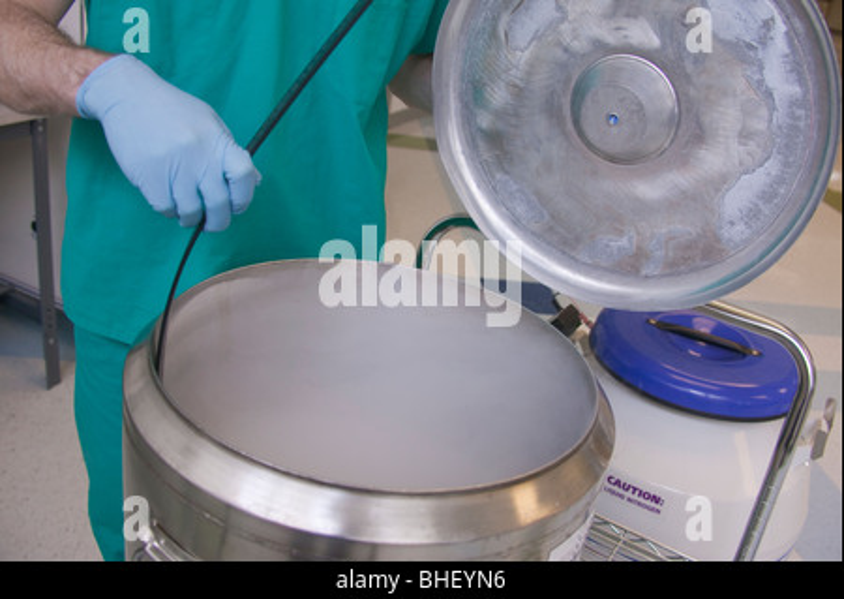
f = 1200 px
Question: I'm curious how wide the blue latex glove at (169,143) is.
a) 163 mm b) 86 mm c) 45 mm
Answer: b

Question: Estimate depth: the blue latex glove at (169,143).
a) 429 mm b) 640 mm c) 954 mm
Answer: c

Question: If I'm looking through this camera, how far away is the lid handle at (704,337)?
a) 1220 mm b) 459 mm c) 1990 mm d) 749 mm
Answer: a

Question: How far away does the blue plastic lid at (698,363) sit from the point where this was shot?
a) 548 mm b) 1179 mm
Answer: b

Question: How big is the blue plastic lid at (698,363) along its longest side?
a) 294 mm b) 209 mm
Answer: b

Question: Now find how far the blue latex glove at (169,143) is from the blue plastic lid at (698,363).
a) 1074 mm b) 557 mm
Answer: b

